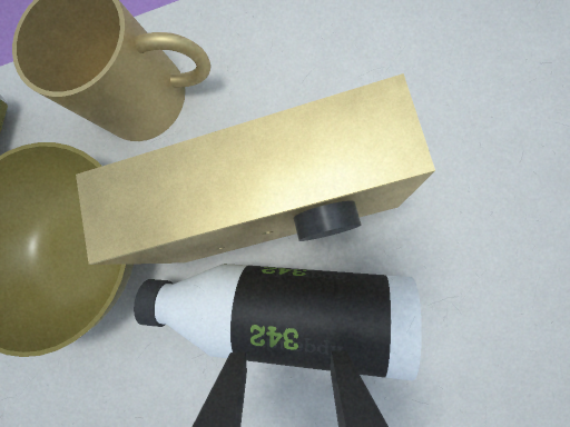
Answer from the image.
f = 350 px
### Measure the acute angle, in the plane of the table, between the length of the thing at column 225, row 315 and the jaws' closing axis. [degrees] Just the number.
5

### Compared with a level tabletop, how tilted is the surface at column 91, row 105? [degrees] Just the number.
90

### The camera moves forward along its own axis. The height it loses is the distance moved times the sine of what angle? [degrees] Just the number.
78

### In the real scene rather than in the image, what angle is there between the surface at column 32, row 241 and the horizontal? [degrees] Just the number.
35

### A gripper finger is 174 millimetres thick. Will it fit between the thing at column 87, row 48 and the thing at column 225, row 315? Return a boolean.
False

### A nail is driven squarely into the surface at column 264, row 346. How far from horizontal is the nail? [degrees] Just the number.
61

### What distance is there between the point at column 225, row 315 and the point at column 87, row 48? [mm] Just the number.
226

